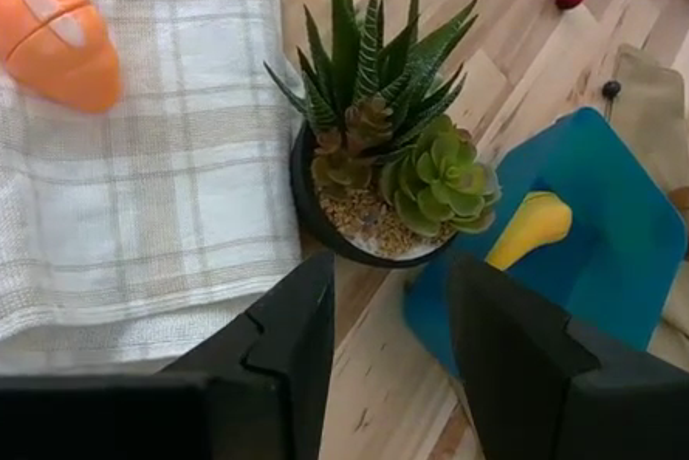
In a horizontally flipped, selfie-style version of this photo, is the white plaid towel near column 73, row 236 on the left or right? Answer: Right.
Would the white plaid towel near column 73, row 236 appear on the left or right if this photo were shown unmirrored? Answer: Left.
